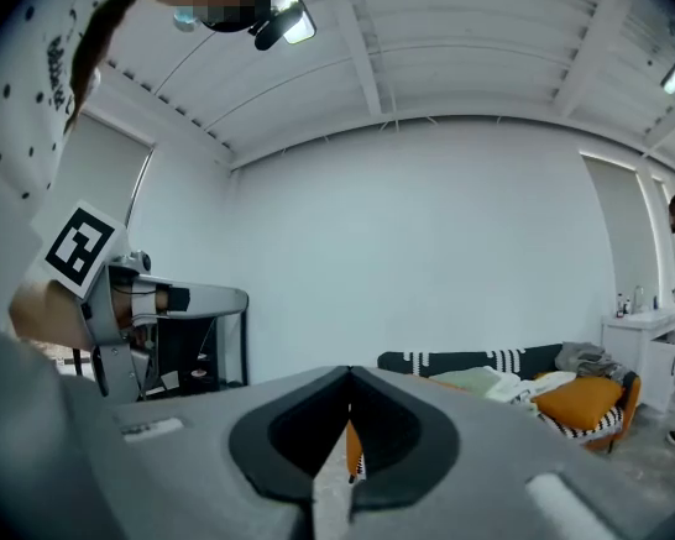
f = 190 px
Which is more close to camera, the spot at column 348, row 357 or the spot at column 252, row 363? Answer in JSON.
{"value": "spot at column 348, row 357"}

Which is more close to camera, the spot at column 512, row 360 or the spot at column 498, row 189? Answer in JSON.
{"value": "spot at column 512, row 360"}

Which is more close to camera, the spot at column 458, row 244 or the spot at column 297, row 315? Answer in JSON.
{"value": "spot at column 458, row 244"}

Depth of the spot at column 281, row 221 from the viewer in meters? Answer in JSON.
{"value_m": 1.78}

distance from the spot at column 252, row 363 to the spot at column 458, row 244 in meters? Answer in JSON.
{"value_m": 2.12}

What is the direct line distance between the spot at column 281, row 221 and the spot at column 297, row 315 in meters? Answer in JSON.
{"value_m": 0.92}

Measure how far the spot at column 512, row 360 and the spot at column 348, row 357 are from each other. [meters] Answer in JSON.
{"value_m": 1.20}

